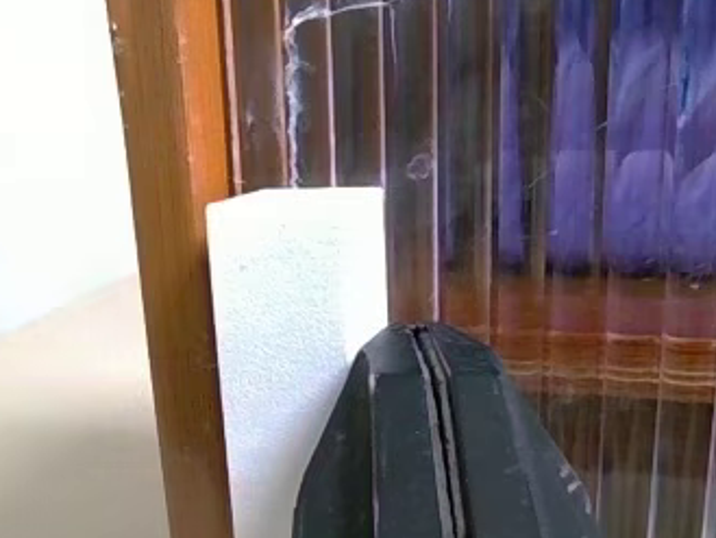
How far is the spot at pixel column 253, row 5 from where the picture was taken? Answer: 122 millimeters
Estimate the distance from the camera to the spot at pixel column 360, row 262. Answer: 104 millimeters
Tell me how far into the scene the spot at pixel column 238, row 436 sits, measured from the camera. Answer: 106 millimeters
